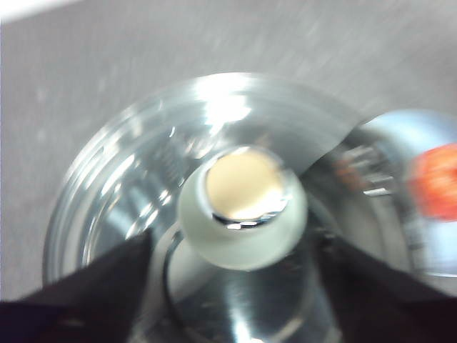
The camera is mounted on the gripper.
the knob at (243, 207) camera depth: 170 millimetres
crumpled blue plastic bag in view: no
